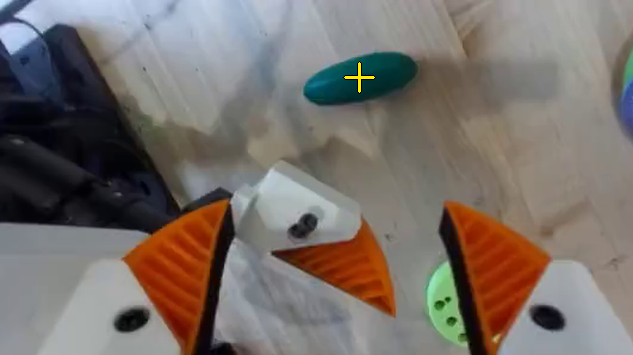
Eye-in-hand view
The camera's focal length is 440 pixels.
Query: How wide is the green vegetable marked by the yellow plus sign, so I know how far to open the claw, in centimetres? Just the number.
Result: 3.3
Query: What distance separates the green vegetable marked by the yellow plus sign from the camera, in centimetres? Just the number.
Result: 32.7
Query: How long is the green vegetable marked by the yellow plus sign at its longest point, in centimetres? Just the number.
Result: 9.0
